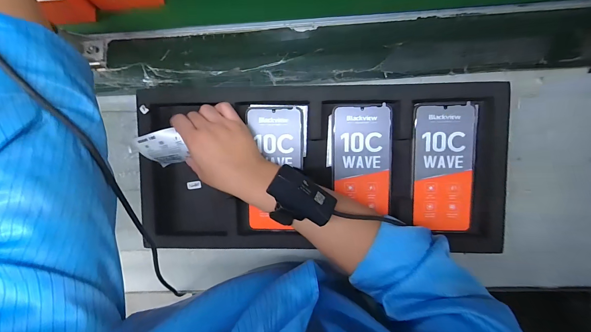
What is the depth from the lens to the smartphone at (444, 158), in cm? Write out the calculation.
Edge pixels: (446, 105), (443, 230)
Actual size parallel to the image plane: about 16.8 cm
Size in the image = sqrt((446 - 443)^2 + (230 - 105)^2) = 125 px
Focal length: about 270 px
Depth = focal length * actual size / size in the image = 270 * 16.8 / 125 = 36.3 cm
